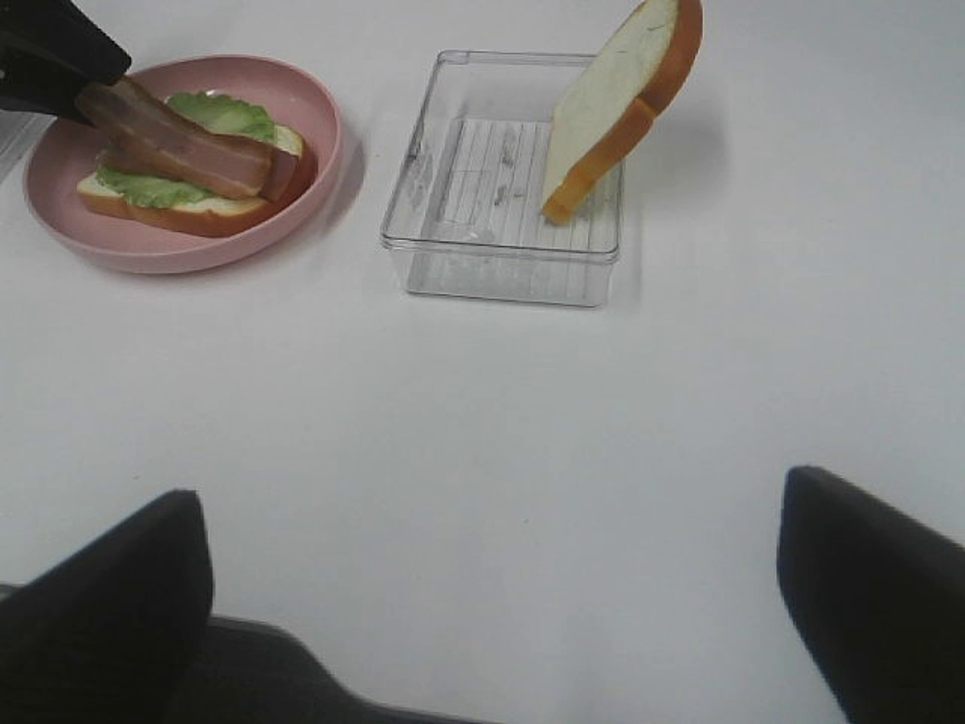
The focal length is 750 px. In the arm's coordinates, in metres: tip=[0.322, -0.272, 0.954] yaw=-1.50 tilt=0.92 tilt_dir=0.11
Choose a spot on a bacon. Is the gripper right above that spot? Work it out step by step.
Bacon: at (162, 144)
Spot straight below the gripper: (501, 698)
Error right in the image: about -0.206 m
Error up in the image: about 0.319 m
Image right, in the arm's axes = (cos(yaw), sin(yaw)) = (cos(-1.50), sin(-1.50)) = (0.071, -0.997)
Image up, in the arm's axes = (-sin(yaw), cos(yaw)) = (0.997, 0.071)
Move = error right * image right + error up * image up = -0.206 * (0.071, -0.997) + 0.319 * (0.997, 0.071) = (0.303, 0.228) m
Goal = tip + move = (0.322, -0.272) + (0.303, 0.228) = (0.625, -0.044) m
Length of the move = sqrt(0.303^2 + 0.228^2) = 0.379 m
Lined up (within 0.02 m)? 0.379 >= 0.02, so no
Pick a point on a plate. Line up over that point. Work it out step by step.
Plate: at (122, 245)
Spot straight below the gripper: (501, 698)
Error right in the image: about -0.233 m
Error up in the image: about 0.266 m
Image right, in the arm's axes = (cos(yaw), sin(yaw)) = (cos(-1.50), sin(-1.50)) = (0.071, -0.997)
Image up, in the arm's axes = (-sin(yaw), cos(yaw)) = (0.997, 0.071)
Move = error right * image right + error up * image up = -0.233 * (0.071, -0.997) + 0.266 * (0.997, 0.071) = (0.249, 0.251) m
Goal = tip + move = (0.322, -0.272) + (0.249, 0.251) = (0.571, -0.021) m
Length of the move = sqrt(0.249^2 + 0.251^2) = 0.354 m
Already lined up (within 0.02 m)? 0.354 >= 0.02, so no
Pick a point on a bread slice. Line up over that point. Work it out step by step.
Bread slice: at (631, 82)
Spot straight below the gripper: (501, 698)
Error right in the image: about 0.080 m
Error up in the image: about 0.301 m
Image right, in the arm's axes = (cos(yaw), sin(yaw)) = (cos(-1.50), sin(-1.50)) = (0.071, -0.997)
Image up, in the arm's axes = (-sin(yaw), cos(yaw)) = (0.997, 0.071)
Move = error right * image right + error up * image up = 0.080 * (0.071, -0.997) + 0.301 * (0.997, 0.071) = (0.306, -0.058) m
Goal = tip + move = (0.322, -0.272) + (0.306, -0.058) = (0.628, -0.330) m
Length of the move = sqrt(0.306^2 + (-0.058)^2) = 0.311 m
Already lined up (within 0.02 m)? 0.311 >= 0.02, so no
